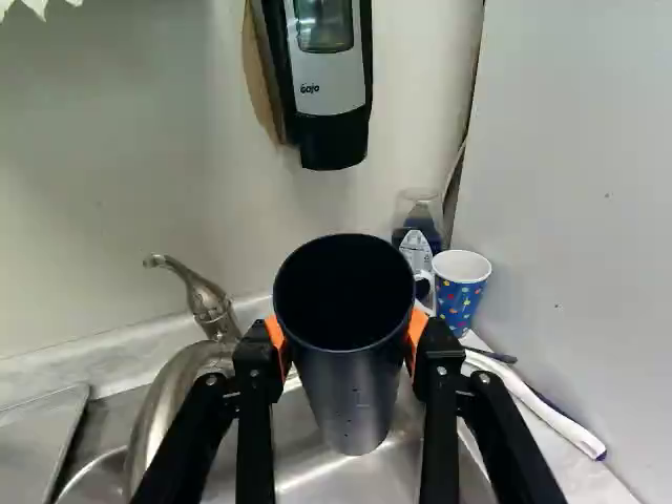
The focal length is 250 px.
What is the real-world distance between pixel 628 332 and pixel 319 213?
1.321ft

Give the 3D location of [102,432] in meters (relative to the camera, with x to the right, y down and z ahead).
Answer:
(-0.373, 0.259, 0.367)

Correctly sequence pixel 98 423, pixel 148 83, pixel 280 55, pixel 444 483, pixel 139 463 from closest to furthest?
pixel 444 483 < pixel 139 463 < pixel 280 55 < pixel 148 83 < pixel 98 423

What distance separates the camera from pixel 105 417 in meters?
0.385

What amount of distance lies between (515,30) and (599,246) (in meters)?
0.250

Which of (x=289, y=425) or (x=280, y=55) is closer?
(x=280, y=55)

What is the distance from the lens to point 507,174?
32.6 centimetres

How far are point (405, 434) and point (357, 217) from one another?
417 millimetres

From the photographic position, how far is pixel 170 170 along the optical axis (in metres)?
0.327

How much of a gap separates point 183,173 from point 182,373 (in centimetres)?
25.8

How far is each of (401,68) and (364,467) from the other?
662mm

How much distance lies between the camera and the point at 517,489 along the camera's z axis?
8.1 centimetres

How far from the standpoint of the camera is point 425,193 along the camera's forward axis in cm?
42.0

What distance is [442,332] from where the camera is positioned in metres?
0.128

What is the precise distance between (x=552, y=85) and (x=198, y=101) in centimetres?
39.4

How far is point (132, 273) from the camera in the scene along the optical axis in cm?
37.8

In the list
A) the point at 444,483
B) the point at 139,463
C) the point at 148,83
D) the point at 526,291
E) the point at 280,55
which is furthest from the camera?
the point at 526,291

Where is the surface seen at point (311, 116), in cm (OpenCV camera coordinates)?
(-3.8, -15.6, 26.6)

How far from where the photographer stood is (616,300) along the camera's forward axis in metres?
0.240

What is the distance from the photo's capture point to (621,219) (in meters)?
0.223

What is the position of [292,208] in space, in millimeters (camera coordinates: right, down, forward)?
(-88, -87, 407)

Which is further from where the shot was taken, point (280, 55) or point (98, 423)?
point (98, 423)

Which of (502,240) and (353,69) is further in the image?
(502,240)
